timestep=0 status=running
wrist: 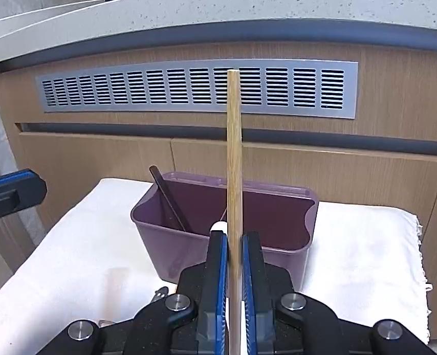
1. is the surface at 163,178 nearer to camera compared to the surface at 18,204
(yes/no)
no
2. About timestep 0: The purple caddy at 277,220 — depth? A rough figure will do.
35 cm
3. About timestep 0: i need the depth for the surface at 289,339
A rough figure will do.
7 cm
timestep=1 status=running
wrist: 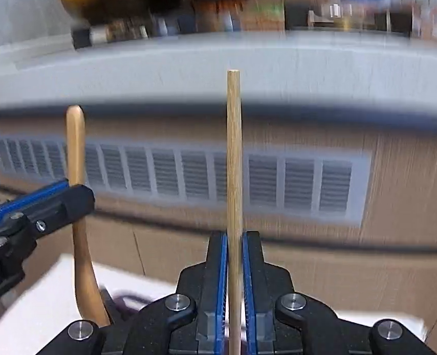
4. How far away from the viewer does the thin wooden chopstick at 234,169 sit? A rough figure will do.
13 cm
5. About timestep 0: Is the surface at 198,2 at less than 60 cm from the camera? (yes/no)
yes
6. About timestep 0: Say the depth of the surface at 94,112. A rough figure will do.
54 cm
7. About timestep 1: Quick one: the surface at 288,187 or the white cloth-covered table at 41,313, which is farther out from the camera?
the white cloth-covered table at 41,313
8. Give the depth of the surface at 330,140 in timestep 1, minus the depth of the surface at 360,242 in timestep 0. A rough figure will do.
-10 cm
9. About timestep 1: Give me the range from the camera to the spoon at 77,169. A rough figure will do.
16 cm
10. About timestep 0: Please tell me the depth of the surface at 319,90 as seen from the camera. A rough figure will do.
39 cm
